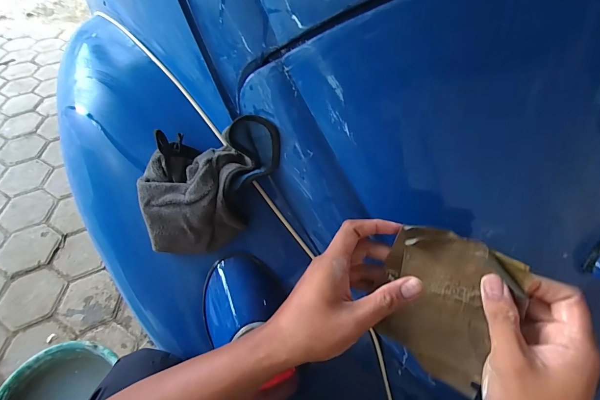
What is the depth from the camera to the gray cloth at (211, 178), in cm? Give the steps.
Edges: (145, 169), (276, 169)
Physical size across the line of sight ≈ 18.0 cm
Apparent size = 276 - 145 = 131 px
Focal length ≈ 310 px
Distance from the camera = focal length * physical size / apparent size = 310 * 18.0 / 131 = 42.6 cm
